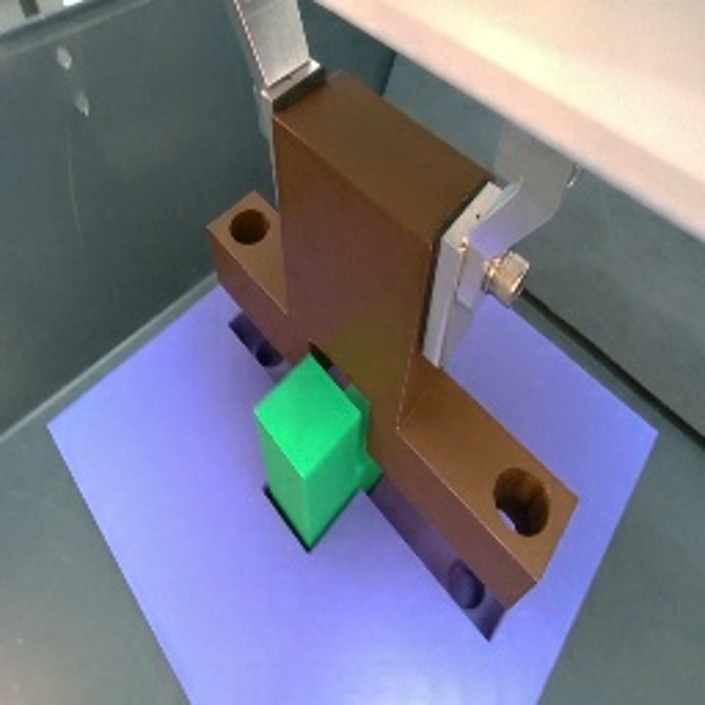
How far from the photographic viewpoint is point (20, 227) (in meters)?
0.25

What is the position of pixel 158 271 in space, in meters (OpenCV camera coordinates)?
(-0.137, -0.045, 0.314)

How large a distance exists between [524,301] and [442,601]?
0.22m

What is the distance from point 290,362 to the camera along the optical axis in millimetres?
206

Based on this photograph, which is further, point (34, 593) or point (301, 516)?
point (34, 593)

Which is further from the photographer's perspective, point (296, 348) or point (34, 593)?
point (34, 593)

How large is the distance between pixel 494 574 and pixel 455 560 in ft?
0.21

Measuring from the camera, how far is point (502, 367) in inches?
9.68

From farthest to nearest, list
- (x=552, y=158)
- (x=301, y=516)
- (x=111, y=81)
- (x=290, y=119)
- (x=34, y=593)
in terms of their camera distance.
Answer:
1. (x=111, y=81)
2. (x=34, y=593)
3. (x=301, y=516)
4. (x=290, y=119)
5. (x=552, y=158)

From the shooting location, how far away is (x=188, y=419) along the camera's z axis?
223 millimetres

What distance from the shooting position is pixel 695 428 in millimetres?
286

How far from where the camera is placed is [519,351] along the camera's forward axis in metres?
0.25

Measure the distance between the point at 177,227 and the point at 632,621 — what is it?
0.34m

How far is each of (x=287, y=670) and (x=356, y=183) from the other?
5.71 inches

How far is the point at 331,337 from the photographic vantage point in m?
0.16

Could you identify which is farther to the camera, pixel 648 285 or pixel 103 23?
pixel 648 285

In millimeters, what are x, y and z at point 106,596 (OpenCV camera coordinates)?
(-130, 100, 232)

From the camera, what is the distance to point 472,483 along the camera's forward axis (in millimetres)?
151

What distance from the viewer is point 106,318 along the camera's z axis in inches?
11.73

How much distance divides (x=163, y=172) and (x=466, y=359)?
0.22 m

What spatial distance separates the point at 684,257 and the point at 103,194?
0.39 m

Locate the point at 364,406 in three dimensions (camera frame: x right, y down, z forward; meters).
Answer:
(0.008, 0.016, 0.170)

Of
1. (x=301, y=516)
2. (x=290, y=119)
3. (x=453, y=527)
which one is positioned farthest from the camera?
(x=301, y=516)
